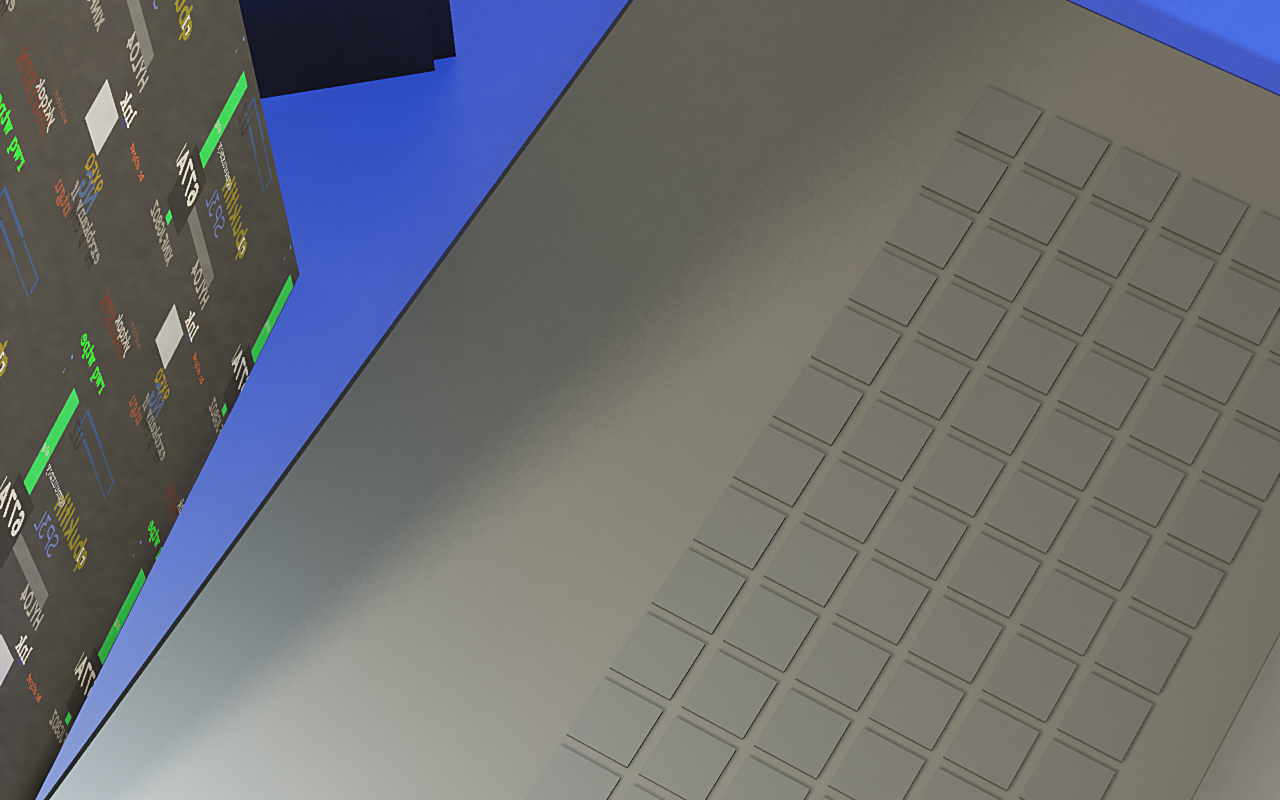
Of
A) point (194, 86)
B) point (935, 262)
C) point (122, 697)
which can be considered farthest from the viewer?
point (935, 262)

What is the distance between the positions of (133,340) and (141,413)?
0.025 meters

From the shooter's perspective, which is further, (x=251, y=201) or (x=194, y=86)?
(x=251, y=201)

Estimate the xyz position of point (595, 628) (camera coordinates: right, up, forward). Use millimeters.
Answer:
(-10, -53, 673)

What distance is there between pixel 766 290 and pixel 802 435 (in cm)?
4.1

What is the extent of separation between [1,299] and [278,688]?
0.141 m

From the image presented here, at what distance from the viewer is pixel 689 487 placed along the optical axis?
69.0cm

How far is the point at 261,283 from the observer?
2.321ft

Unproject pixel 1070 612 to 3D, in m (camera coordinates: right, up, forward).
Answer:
(0.099, -0.049, 0.672)

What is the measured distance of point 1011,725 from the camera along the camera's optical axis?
65.9cm

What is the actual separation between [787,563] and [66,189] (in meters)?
0.197

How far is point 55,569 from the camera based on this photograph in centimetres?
63.4

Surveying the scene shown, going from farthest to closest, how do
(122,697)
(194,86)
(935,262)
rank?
(935,262) → (122,697) → (194,86)

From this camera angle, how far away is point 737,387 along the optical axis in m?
0.703

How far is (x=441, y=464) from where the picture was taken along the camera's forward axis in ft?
2.278

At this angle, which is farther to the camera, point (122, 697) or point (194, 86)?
point (122, 697)

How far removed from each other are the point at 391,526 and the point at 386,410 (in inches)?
1.23

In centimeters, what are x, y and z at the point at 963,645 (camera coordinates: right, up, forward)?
(7.4, -5.6, 66.8)

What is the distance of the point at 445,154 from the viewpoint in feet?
2.467

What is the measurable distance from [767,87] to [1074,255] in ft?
0.298

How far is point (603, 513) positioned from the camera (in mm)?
687

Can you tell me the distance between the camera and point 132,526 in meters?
0.673
